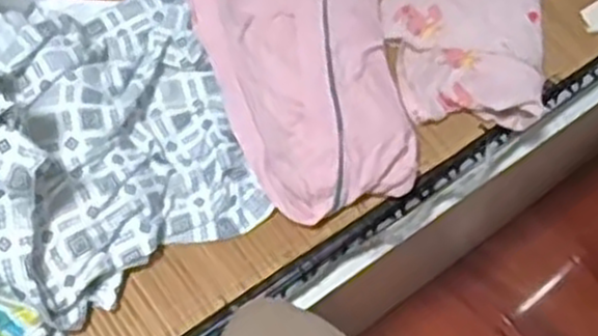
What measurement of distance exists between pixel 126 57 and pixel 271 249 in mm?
237

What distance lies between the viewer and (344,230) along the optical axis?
768 mm

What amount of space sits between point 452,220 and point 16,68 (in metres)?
0.710

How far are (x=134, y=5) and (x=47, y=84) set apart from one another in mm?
150

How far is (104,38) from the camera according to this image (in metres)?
0.809

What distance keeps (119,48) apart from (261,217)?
0.733ft

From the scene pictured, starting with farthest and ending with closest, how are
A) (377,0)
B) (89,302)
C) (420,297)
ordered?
(420,297), (377,0), (89,302)

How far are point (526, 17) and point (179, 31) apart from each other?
1.171 ft

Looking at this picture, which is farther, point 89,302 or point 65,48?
point 65,48

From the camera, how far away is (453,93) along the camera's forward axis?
826mm

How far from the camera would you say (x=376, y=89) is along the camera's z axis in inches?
31.63

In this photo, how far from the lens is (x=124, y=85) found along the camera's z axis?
0.769 m

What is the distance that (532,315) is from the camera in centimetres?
116.0

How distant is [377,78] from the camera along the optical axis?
31.91 inches

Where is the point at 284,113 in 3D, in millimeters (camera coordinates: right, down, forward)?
(-13, -51, 780)

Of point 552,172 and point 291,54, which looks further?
point 552,172

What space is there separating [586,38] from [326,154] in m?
0.353

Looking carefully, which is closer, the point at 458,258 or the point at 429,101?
the point at 429,101

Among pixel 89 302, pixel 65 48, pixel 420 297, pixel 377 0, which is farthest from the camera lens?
pixel 420 297

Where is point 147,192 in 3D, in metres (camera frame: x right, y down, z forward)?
(-0.131, 0.021, 0.719)

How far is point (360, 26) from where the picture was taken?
2.701 ft

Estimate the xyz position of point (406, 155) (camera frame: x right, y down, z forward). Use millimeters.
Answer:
(101, -12, 786)

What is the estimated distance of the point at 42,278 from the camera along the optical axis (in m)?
0.665
